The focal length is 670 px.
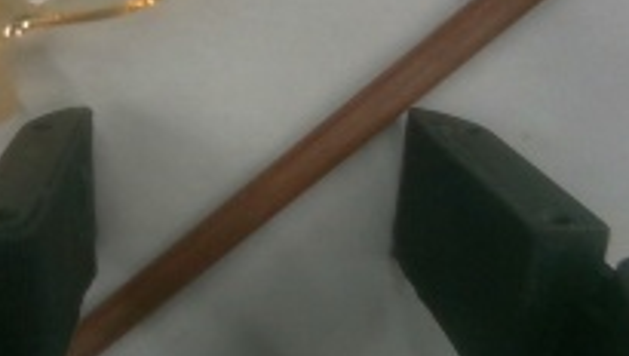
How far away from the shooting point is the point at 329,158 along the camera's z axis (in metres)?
0.111

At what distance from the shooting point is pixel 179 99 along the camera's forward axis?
106 millimetres

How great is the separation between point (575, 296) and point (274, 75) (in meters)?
0.055

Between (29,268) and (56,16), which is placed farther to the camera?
(56,16)

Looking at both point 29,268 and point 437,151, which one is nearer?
point 29,268

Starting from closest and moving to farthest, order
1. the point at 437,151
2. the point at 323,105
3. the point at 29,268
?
the point at 29,268, the point at 437,151, the point at 323,105

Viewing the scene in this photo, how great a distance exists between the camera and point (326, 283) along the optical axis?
4.50 inches

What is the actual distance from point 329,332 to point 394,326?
0.011 m

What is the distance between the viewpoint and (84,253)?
0.272ft

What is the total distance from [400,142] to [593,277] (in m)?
0.045

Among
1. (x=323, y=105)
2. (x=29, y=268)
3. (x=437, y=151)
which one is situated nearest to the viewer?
(x=29, y=268)

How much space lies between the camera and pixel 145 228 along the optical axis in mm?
108

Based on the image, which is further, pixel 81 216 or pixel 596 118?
pixel 596 118

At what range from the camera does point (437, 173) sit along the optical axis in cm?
8.7

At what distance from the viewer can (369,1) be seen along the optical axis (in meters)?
0.110

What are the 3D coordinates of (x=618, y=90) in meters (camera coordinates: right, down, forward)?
(0.049, -0.015, 0.119)

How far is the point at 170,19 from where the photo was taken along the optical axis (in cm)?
10.4

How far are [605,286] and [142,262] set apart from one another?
0.217 feet

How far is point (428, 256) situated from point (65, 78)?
0.061 m

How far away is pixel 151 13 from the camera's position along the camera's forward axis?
4.08 inches

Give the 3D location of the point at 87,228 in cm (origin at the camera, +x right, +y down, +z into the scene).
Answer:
(-3.0, 0.7, 8.5)

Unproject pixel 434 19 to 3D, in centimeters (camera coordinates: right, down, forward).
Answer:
(1.9, -2.6, 11.2)
